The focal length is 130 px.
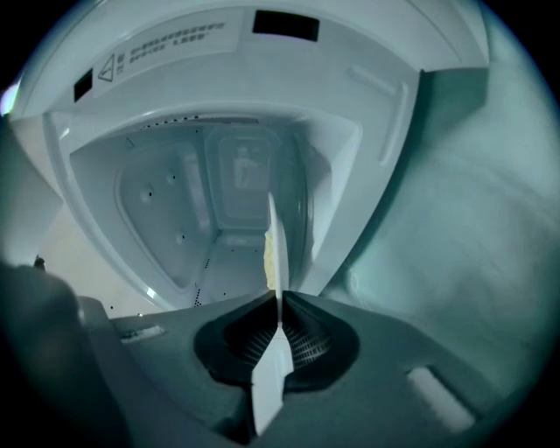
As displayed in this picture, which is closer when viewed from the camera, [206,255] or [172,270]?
[172,270]

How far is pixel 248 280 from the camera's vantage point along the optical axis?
0.918 ft

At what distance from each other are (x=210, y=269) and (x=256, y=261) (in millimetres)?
115

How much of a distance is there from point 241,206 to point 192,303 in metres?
0.25

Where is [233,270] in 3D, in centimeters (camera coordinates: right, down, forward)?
(-11.6, 10.9, 29.5)

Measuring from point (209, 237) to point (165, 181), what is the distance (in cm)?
19.2

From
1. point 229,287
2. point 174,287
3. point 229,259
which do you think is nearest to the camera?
point 174,287

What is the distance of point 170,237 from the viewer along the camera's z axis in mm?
194

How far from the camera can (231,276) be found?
0.28m

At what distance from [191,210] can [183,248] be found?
3.40 inches

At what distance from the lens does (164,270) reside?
0.17m

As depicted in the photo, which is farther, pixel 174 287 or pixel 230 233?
pixel 230 233

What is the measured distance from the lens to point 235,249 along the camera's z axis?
348 mm

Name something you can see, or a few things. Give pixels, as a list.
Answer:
- plate [279, 254]

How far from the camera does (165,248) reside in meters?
0.18

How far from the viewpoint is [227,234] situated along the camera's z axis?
1.204ft

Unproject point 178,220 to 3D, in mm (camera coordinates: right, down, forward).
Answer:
(-203, -8, 222)

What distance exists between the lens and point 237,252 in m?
0.34
